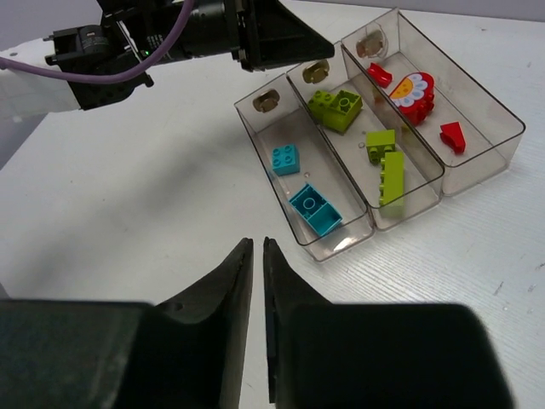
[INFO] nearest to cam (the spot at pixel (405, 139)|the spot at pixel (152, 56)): the spot at pixel (152, 56)
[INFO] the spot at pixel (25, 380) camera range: 3 cm
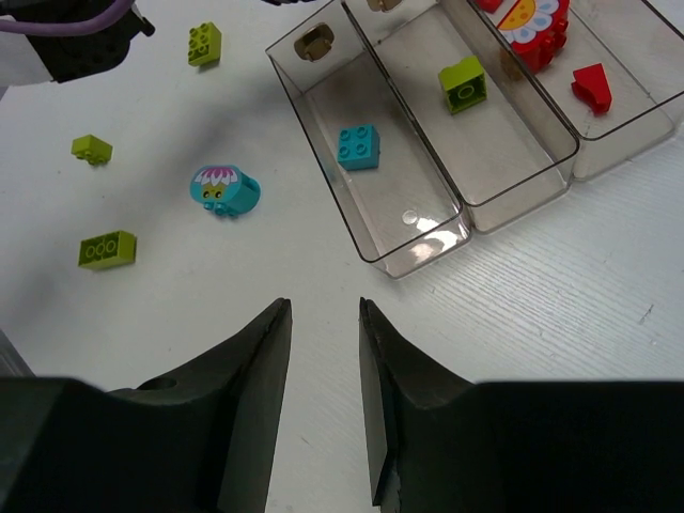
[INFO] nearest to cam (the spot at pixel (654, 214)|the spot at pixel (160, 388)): the spot at pixel (160, 388)
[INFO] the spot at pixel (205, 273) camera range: 42 cm
